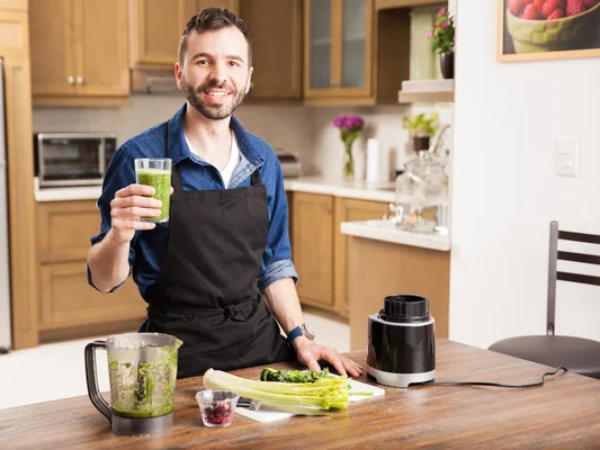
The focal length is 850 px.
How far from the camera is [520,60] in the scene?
3.08 m

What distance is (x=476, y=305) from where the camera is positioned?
3.33 metres

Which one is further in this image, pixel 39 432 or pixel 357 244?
pixel 357 244

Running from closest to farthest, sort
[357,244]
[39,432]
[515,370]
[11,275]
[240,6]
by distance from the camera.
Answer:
[39,432] → [515,370] → [357,244] → [11,275] → [240,6]

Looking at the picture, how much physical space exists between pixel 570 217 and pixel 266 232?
4.68ft

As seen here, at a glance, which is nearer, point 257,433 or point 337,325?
point 257,433

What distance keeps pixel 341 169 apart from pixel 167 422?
16.9 ft

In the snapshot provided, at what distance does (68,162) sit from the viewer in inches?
205

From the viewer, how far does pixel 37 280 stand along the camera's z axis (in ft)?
16.4

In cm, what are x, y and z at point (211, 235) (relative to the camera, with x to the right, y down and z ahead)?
(-20, 2, 189)

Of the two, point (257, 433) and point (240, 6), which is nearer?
point (257, 433)

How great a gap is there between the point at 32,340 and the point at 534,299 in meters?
3.09

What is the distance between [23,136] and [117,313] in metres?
1.24

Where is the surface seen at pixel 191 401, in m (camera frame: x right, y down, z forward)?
(-0.20, 0.32, 1.55)

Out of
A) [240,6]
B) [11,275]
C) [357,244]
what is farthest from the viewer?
[240,6]

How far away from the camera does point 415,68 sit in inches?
223

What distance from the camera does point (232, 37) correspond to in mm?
1875

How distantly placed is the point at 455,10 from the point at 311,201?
2.51 metres

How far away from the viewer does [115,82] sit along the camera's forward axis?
5.40m

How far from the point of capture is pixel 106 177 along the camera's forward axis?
6.31ft

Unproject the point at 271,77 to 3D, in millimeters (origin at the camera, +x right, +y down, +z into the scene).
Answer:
(-205, -1076, 6173)

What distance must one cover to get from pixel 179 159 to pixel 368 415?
2.45 feet

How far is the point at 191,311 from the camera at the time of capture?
1.88 meters
